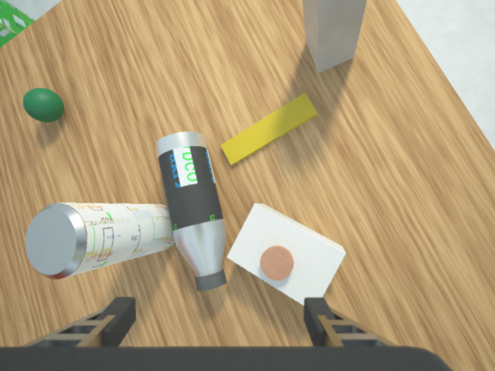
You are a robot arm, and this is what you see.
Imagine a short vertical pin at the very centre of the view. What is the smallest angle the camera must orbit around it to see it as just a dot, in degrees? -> 16
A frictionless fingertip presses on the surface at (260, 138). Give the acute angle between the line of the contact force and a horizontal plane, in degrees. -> 90
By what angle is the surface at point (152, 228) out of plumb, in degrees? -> 0
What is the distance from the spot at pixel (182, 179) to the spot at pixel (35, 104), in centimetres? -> 23
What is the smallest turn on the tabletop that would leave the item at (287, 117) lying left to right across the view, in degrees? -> 28
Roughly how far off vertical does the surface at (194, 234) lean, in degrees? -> 77
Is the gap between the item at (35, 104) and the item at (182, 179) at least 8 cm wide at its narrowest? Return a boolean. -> true
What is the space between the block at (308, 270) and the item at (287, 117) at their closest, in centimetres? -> 5
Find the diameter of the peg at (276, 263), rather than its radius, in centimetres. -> 3
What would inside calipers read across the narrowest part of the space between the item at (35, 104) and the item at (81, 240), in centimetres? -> 17
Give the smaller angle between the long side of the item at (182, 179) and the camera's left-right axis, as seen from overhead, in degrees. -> 76
